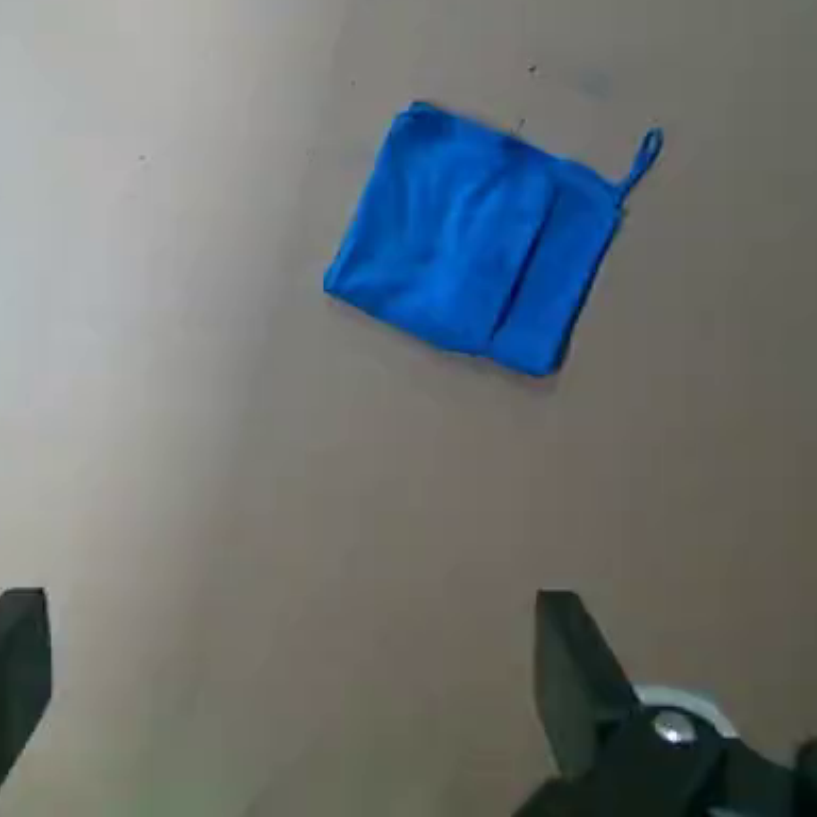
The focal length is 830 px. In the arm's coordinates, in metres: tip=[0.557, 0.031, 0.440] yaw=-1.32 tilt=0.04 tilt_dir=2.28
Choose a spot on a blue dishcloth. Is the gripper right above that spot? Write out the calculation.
Blue dishcloth: pixel (479, 232)
Where the gripper would land: (352, 306)
Offset right in the picture ~ 0.088 m
Offset up in the picture ~ 0.052 m
Picture right, in the arm's axes = (cos(yaw), sin(yaw)) = (cos(-1.32), sin(-1.32)) = (0.248, -0.969)
Picture up, in the arm's axes = (-sin(yaw), cos(yaw)) = (0.969, 0.248)
Move = offset right * picture right + offset up * picture up = 0.088 * (0.248, -0.969) + 0.052 * (0.969, 0.248) = (0.072, -0.072) m
Target = tip + move = (0.557, 0.031) + (0.072, -0.072) = (0.629, -0.041) m
Length of the move = sqrt(0.072**2 + (-0.072)**2) = 0.102 m
Lined up (within 0.02 m)? 0.102 >= 0.02, so no
